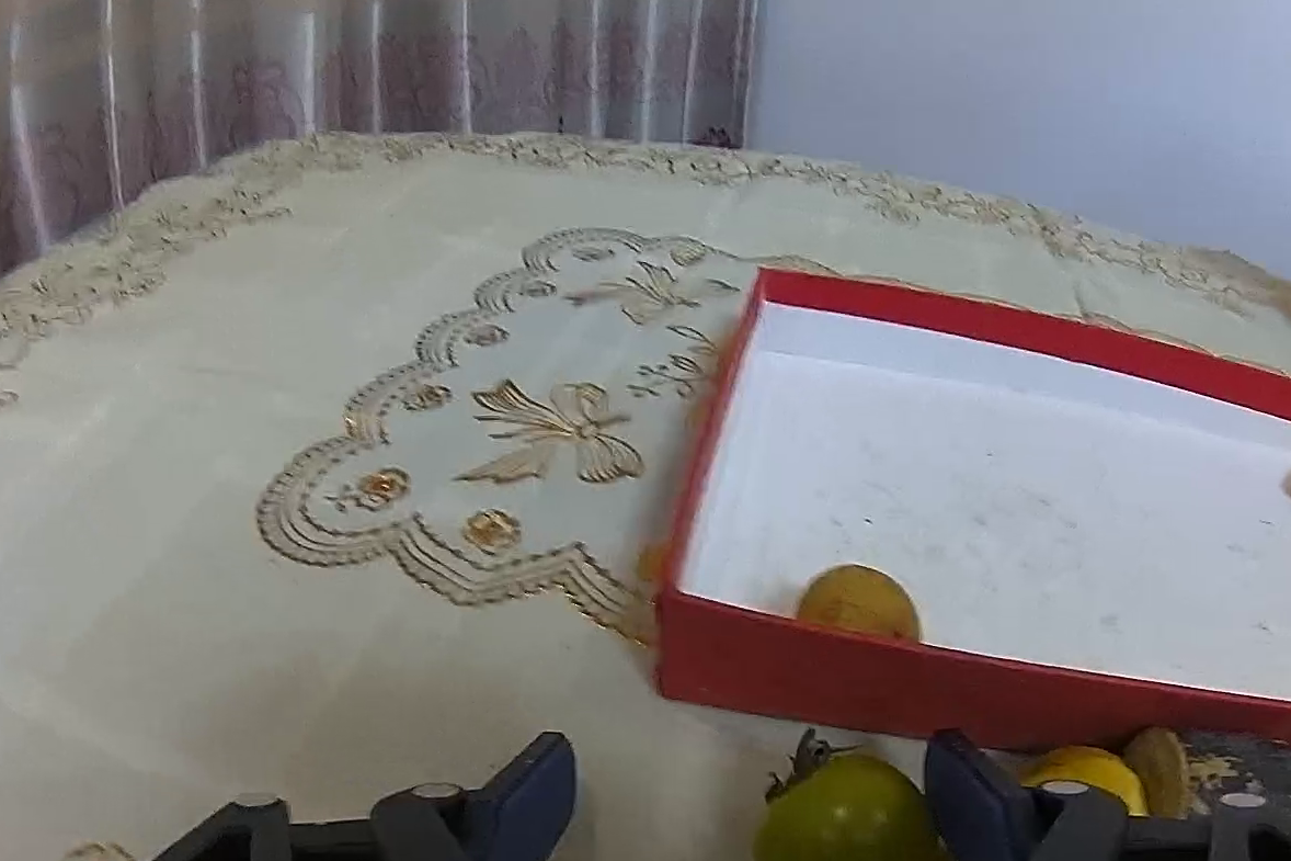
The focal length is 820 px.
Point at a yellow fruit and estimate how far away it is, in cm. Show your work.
Position in the image: (852, 597)
Edge pixels: (807, 589), (915, 610)
Span in pixels = sqrt((915 - 807)^2 + (610 - 589)^2) = 110 px
Actual span: about 2.5 cm
Distance from the camera = focal length * actual span / span in pixels = 820 * 2.5 / 110 = 18.6 cm
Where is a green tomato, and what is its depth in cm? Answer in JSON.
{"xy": [852, 859], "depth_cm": 13.3}
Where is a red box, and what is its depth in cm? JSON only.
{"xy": [1009, 408], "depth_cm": 30.6}
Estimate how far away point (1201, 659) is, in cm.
21.3
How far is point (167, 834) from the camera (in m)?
0.138
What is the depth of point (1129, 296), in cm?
44.3
